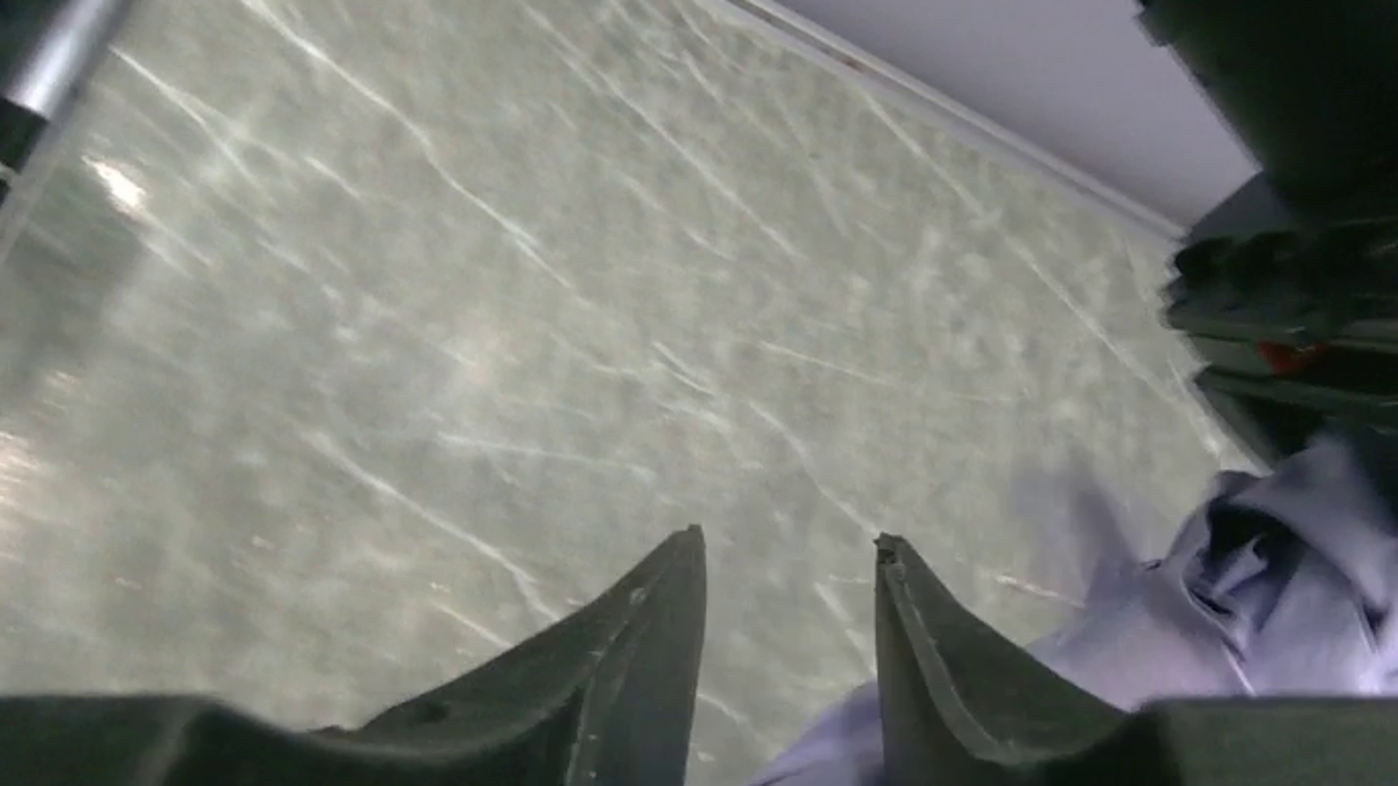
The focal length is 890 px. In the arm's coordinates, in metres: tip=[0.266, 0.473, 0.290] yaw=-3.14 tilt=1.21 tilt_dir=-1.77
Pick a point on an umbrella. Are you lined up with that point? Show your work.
Umbrella: pixel (1266, 593)
Going straight down, the gripper lands at: (506, 646)
Gap right in the image ~ 0.068 m
Gap up in the image ~ -0.006 m (as if seen from straight overhead; perspective puts the point's pixel above the landing spot)
Image right, in the arm's axes = (cos(yaw), sin(yaw)) = (cos(-3.14), sin(-3.14)) = (-1.000, -0.002)
Image up, in the arm's axes = (-sin(yaw), cos(yaw)) = (0.002, -1.000)
Move = gap right * image right + gap up * image up = 0.068 * (-1.000, -0.002) + (-0.006) * (0.002, -1.000) = (-0.068, 0.006) m
Goal = tip + move = (0.266, 0.473) + (-0.068, 0.006) = (0.198, 0.479) m
Length of the move = sqrt((-0.068)**2 + 0.006**2) = 0.068 m
Lined up (within 0.02 m)? 0.068 >= 0.02, so no
